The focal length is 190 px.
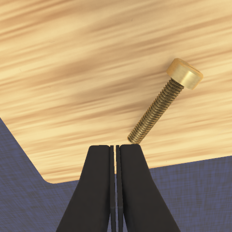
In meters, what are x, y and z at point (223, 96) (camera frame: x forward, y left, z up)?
(0.151, -0.085, 0.015)

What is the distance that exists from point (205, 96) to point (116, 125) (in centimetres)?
7.6

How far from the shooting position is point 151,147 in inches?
7.15

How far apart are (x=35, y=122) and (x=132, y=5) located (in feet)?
0.395

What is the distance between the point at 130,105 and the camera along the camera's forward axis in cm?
15.7

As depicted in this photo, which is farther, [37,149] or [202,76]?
[37,149]

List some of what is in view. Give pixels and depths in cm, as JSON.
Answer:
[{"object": "bolt", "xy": [166, 97], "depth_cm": 13.5}]

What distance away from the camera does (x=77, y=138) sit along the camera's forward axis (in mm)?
177

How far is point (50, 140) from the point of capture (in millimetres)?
179

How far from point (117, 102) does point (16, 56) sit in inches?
3.20

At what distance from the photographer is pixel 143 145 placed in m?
0.180

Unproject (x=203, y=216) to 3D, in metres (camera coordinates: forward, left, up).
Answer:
(0.244, -0.111, -0.128)

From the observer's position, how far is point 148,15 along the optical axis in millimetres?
121

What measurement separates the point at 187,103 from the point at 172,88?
3.1cm

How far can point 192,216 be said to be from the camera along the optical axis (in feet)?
0.803

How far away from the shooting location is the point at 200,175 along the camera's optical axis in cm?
20.2
